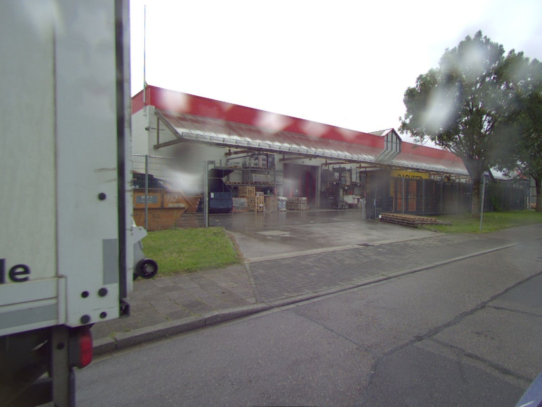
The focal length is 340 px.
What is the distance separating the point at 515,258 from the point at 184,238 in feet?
28.5

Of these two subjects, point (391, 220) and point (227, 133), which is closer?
point (391, 220)

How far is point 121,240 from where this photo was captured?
29.2 feet

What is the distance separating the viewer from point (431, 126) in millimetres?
19950

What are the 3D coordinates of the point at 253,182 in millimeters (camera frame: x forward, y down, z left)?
(30678, -1871, 1522)

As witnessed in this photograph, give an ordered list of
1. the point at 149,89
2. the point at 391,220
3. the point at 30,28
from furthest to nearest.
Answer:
the point at 391,220
the point at 149,89
the point at 30,28

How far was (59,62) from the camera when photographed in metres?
1.26

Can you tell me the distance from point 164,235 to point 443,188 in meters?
20.5

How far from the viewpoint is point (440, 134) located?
67.2 ft

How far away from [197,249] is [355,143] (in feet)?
114

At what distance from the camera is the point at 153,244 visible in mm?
8534

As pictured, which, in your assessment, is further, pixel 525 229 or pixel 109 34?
pixel 525 229

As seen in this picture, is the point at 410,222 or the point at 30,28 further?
the point at 410,222

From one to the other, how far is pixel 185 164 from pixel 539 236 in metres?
22.6

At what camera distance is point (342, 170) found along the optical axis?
36.6 m

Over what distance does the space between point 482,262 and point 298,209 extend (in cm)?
2209

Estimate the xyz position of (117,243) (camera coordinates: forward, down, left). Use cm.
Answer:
(854, 94, 378)

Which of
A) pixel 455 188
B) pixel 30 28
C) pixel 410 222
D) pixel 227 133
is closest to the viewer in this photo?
pixel 30 28

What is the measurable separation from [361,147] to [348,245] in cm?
3348

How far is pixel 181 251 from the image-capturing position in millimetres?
7859

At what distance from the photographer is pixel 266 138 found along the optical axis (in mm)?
31775

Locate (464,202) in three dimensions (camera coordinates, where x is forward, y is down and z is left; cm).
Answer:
(2643, -5, -1561)

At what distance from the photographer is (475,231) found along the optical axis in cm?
1398
